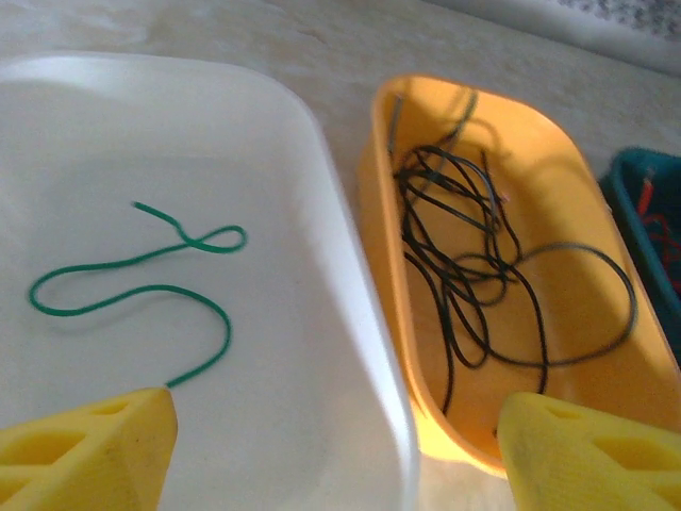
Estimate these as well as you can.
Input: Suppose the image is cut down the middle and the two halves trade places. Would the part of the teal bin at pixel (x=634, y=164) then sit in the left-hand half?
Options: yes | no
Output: yes
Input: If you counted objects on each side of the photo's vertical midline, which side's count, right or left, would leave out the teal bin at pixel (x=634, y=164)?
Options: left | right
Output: left
